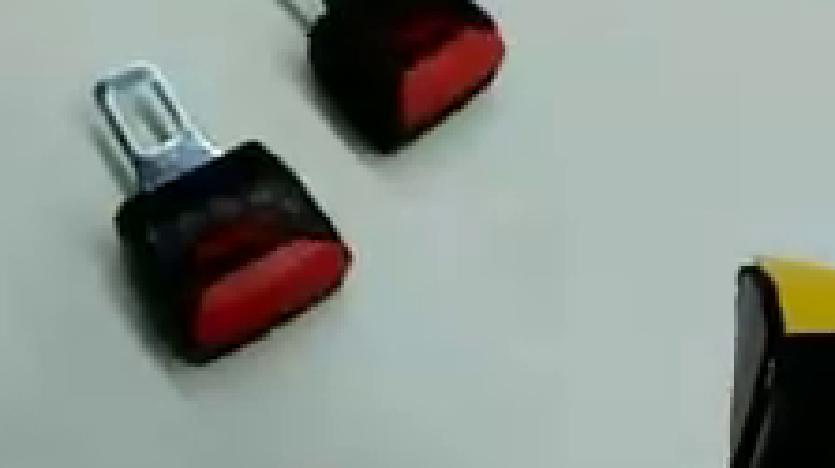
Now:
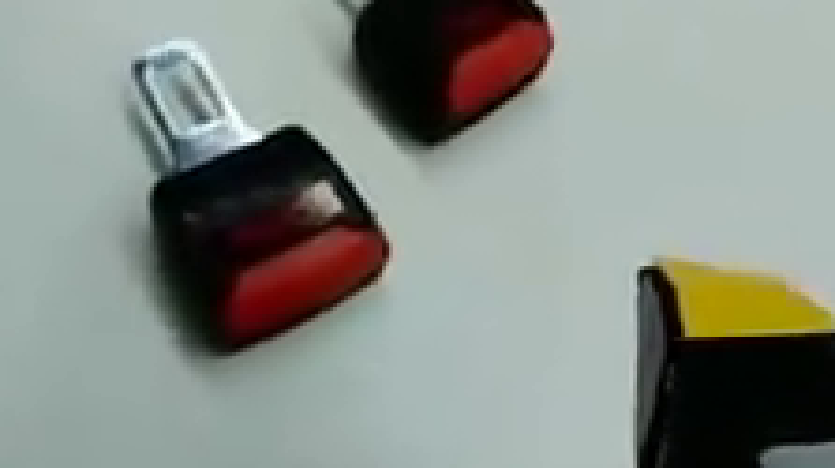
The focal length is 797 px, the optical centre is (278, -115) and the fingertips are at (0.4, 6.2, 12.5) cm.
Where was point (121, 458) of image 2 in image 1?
out of view
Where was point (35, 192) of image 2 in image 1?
[3, 212]
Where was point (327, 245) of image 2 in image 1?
[291, 256]
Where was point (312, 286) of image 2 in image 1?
[278, 296]
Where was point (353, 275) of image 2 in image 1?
[317, 284]
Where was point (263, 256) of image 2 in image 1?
[230, 269]
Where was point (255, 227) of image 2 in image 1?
[220, 242]
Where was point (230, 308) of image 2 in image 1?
[199, 321]
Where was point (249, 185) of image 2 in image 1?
[212, 200]
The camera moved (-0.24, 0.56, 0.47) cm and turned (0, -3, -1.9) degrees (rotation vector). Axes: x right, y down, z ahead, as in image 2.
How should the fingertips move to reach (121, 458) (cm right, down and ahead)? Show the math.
Match in image 1: out of view, so can't triangulate
Estimated depth ≈ 16.0 cm
Right of the camera ≈ -4.0 cm
Down from the camera ≈ 14.5 cm
From the fingertips = (right, down, depth) − fingertips = (-4.0, 14.5, 16.0) − (0.4, 6.2, 12.5) = (-4.4, 8.3, 3.5) cm
If I closed now, would that point be between the fingertips? no
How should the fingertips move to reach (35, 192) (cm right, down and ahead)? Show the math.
Match in image 1: (3, 212)
Lens distortion: too large to triangulate
Estimated depth ≈ 21.2 cm
Right of the camera ≈ -7.1 cm
Down from the camera ≈ 9.0 cm
From the fingertips = (right, down, depth) − fingertips = (-7.1, 9.0, 21.2) − (0.4, 6.2, 12.5) = (-7.5, 2.8, 8.7) cm
If I closed now, would that point be between the fingertips? no
